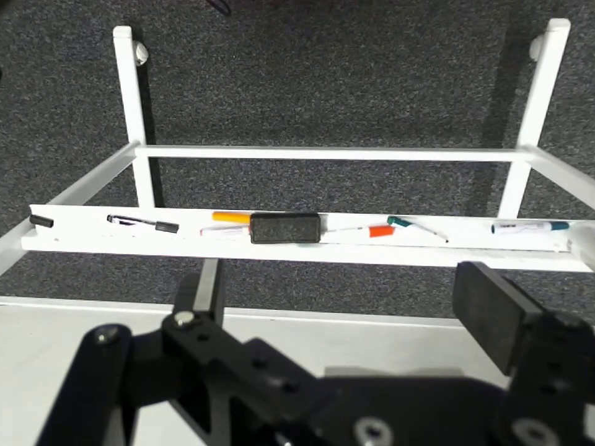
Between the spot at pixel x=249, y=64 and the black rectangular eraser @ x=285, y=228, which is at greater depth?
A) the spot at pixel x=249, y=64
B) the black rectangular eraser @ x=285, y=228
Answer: A
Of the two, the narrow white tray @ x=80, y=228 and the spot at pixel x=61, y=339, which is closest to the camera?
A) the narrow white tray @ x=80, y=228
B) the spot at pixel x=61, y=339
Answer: B
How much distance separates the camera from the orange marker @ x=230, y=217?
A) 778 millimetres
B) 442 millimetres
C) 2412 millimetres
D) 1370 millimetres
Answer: A
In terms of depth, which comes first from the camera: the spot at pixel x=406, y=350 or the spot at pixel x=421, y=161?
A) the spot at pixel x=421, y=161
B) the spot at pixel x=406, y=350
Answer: B
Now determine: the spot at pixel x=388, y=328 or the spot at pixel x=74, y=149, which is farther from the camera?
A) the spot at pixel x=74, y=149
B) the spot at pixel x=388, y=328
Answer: A
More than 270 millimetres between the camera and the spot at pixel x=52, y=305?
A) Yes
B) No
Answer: A
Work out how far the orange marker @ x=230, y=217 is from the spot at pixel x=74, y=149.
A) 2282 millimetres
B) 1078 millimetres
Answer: B
